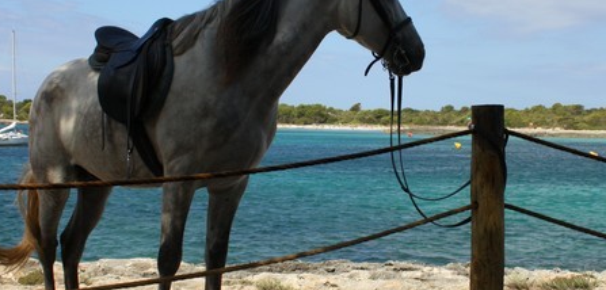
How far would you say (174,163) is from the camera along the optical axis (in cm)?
415

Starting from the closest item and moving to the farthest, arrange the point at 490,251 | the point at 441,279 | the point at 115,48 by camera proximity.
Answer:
the point at 490,251
the point at 115,48
the point at 441,279

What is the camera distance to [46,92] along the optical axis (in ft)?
16.2

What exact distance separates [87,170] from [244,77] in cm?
139

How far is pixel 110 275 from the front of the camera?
1009 cm

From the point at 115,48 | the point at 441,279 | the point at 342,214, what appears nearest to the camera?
the point at 115,48

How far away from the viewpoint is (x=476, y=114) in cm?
356

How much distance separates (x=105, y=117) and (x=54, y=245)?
117 centimetres

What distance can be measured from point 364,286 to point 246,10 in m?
5.75

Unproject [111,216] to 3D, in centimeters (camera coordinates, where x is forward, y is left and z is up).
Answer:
(2252, 543, -202)

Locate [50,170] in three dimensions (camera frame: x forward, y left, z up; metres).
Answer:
(4.94, 1.56, -0.15)

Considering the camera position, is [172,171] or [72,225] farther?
[72,225]

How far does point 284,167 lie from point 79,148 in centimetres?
170

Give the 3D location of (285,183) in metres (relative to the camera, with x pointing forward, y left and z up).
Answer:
(39.35, 0.88, -1.95)

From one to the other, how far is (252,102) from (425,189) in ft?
105

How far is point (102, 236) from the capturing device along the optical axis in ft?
60.1

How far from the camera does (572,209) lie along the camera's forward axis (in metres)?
27.3

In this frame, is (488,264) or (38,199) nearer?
(488,264)

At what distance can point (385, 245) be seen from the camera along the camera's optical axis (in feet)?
53.3

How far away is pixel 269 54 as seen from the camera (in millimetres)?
4125

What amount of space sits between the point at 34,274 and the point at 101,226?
35.3 feet

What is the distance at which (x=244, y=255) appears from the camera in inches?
603

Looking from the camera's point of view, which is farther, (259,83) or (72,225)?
(72,225)
